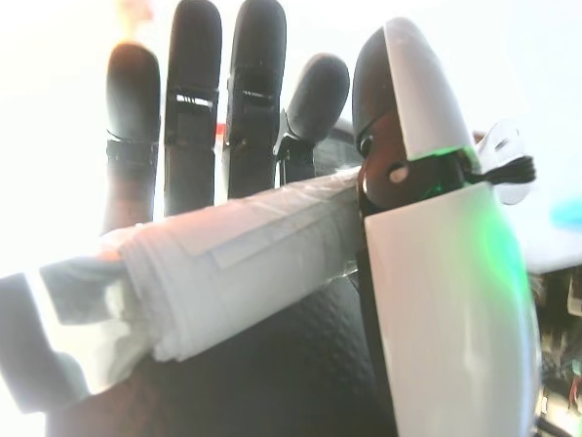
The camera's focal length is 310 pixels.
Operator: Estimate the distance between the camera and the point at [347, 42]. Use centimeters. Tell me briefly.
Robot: The point at [347, 42] sits 20.4 centimeters from the camera.
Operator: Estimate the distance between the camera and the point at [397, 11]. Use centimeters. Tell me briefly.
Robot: The point at [397, 11] sits 17.5 centimeters from the camera.
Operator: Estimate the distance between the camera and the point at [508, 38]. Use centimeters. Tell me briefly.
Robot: The point at [508, 38] sits 17.1 centimeters from the camera.
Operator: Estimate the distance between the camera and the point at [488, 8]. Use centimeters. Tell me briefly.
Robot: The point at [488, 8] sits 15.7 centimeters from the camera.
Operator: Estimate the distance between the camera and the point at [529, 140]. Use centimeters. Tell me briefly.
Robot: The point at [529, 140] sits 25.2 centimeters from the camera.
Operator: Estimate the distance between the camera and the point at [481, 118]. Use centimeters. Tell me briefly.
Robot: The point at [481, 118] sits 24.4 centimeters from the camera.
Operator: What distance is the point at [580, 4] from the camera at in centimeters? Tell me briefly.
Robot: The point at [580, 4] sits 14.1 centimeters from the camera.
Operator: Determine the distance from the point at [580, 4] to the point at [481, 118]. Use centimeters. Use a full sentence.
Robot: The distance of the point at [580, 4] from the point at [481, 118] is about 10.6 centimeters.
